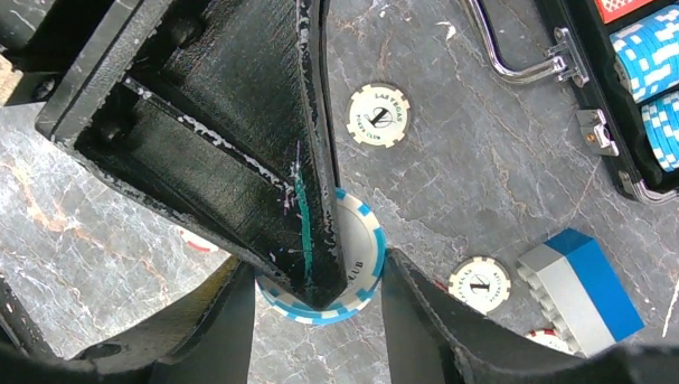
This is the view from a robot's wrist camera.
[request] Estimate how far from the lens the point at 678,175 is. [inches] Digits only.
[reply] 10.8
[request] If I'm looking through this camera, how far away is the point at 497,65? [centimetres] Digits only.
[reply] 28.7
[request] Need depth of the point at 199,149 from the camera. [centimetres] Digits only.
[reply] 11.8
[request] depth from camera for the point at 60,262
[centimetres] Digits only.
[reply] 31.3
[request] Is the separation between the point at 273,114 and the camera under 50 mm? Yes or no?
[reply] No
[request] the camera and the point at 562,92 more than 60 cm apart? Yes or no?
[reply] No
